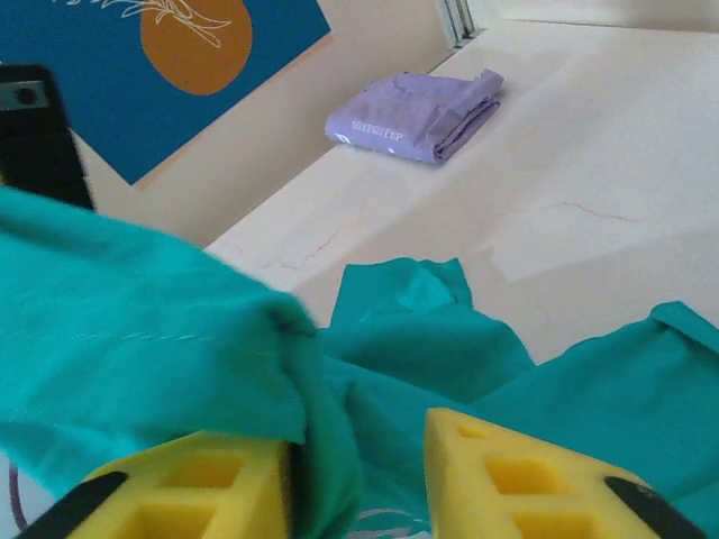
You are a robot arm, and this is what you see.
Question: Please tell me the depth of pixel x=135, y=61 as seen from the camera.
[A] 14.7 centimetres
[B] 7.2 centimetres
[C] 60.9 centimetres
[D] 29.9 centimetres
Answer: C

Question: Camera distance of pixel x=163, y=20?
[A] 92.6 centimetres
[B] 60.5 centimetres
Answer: B

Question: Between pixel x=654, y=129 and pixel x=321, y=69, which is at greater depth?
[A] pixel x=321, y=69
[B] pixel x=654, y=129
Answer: A

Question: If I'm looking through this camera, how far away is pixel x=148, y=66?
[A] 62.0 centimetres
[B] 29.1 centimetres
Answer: A

